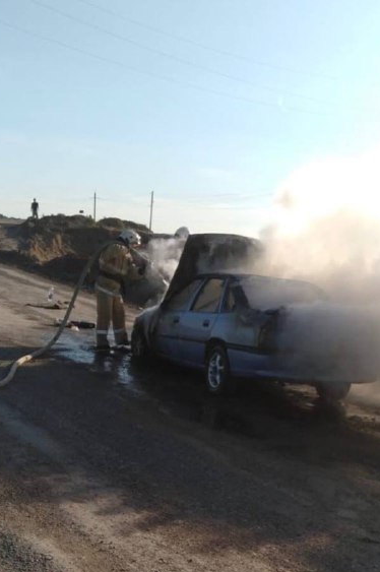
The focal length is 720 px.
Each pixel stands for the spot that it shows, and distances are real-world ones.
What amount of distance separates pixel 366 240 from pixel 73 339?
5.18 m

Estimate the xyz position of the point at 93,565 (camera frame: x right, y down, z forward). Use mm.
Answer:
(-504, 1462, 3874)

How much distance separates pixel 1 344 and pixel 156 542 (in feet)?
23.6

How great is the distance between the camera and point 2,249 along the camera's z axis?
3380cm

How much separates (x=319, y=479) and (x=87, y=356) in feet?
19.3

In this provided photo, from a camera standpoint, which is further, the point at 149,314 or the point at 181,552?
the point at 149,314

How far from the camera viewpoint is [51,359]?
10.2m

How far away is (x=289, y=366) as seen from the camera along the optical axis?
7.45 meters

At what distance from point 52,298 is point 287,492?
13.7 m

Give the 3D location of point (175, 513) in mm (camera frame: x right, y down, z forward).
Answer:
(-94, 1427, 4637)

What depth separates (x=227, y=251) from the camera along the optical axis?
33.7 feet

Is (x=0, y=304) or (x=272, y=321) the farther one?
(x=0, y=304)

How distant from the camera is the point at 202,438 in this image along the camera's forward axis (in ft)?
21.3

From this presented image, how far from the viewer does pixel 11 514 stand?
14.8 ft

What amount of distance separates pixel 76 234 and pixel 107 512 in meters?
31.9

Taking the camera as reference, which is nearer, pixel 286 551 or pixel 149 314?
pixel 286 551

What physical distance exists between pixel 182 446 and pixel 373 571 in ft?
8.05

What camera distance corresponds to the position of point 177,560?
13.0 feet

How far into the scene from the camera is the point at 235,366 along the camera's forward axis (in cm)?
793

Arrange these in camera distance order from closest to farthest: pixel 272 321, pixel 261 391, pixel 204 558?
1. pixel 204 558
2. pixel 272 321
3. pixel 261 391

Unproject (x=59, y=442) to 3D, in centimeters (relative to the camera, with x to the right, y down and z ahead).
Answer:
(-109, 130, 609)

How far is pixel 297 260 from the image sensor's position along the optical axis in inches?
417

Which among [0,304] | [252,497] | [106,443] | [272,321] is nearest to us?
[252,497]
